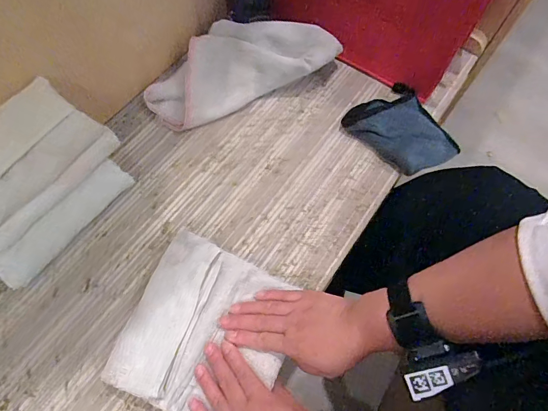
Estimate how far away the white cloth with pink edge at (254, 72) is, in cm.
56.1
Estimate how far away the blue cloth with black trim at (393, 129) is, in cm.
54.9
